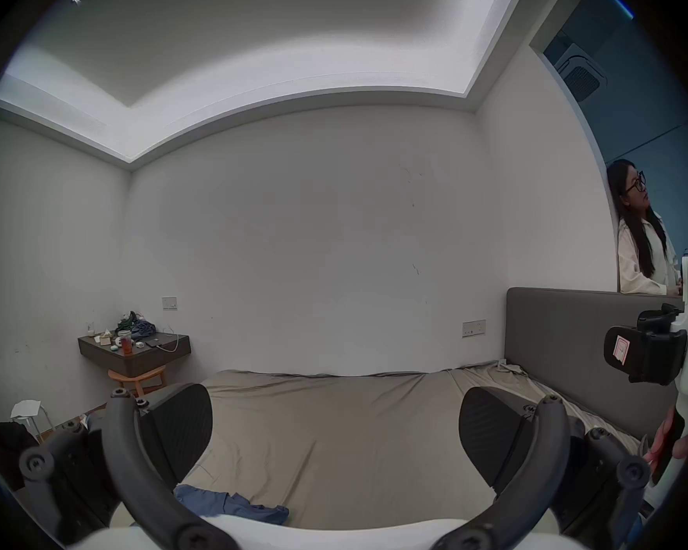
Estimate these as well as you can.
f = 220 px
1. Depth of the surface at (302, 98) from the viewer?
Somewhere near 47.2 in.
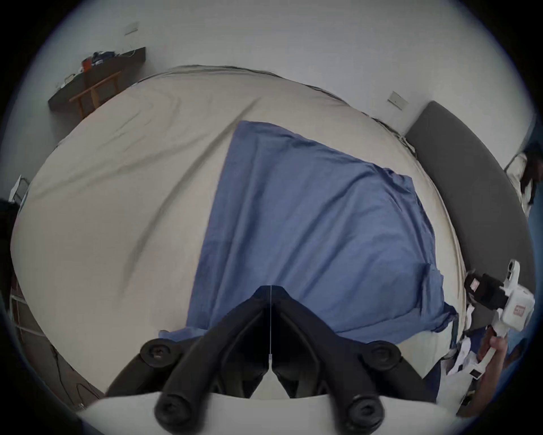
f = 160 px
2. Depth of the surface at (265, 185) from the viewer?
Somewhere near 10.9 in.
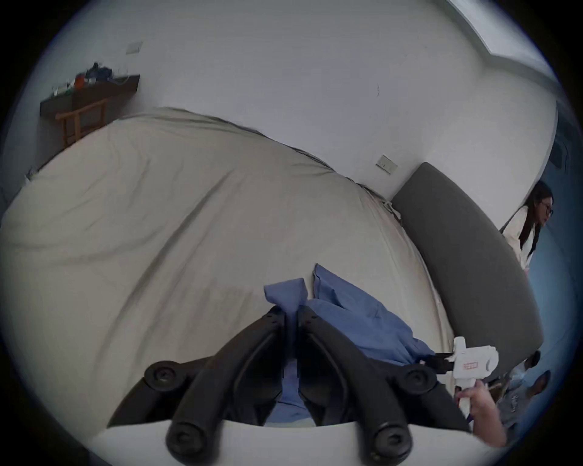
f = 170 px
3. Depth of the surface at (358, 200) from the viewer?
Somewhere near 37.5 in.
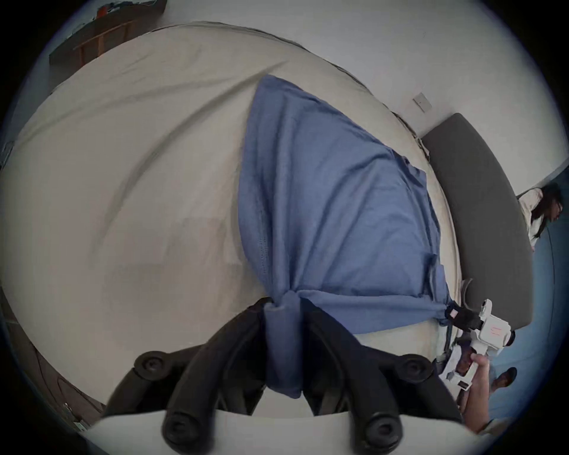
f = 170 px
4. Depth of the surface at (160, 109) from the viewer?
Somewhere near 6.1 in.
